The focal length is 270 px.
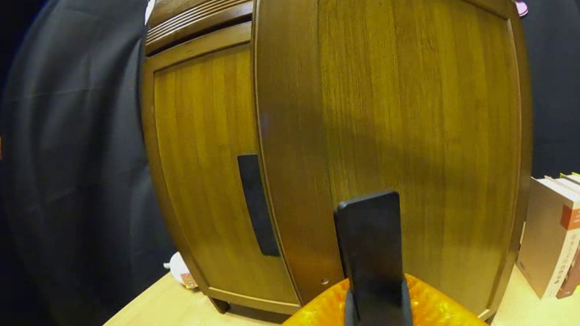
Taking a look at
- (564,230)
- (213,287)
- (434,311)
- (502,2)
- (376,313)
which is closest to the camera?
(434,311)

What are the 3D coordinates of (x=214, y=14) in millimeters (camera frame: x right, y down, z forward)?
(-124, -221, 296)

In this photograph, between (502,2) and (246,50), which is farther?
(246,50)

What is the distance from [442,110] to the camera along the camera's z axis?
163mm

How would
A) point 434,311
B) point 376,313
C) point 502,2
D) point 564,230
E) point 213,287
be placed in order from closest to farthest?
1. point 434,311
2. point 376,313
3. point 502,2
4. point 564,230
5. point 213,287

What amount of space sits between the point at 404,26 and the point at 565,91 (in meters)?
0.94

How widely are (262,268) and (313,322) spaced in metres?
0.32

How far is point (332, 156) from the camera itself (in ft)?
0.46

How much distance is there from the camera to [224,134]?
33.2cm

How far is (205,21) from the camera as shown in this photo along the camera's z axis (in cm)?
30.3

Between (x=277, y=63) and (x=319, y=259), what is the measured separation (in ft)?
0.41

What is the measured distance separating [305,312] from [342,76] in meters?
0.14

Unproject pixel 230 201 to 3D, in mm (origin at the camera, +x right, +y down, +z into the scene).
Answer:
(-86, 59, 359)

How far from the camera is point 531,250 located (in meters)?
0.36

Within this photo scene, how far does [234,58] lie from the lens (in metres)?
0.30

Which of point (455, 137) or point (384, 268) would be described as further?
point (455, 137)

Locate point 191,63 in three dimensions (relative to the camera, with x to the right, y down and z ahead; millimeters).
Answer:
(-151, -151, 327)

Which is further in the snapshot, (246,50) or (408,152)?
(246,50)

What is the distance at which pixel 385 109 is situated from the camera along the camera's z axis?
0.483 feet

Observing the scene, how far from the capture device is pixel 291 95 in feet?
0.42

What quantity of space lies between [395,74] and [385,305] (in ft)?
0.52

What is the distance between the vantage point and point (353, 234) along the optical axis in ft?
0.37
